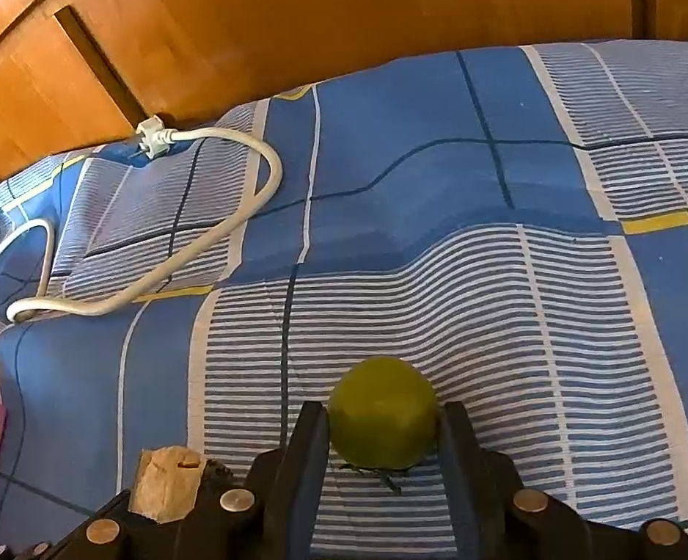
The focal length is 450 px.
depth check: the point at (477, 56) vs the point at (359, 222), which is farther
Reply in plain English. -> The farther one is the point at (477, 56).
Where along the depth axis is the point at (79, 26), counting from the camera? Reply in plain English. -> Roughly 264 mm from the viewpoint.
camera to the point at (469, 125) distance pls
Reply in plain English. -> Close to 193 mm.
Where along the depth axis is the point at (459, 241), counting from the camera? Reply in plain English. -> Depth: 154 mm.
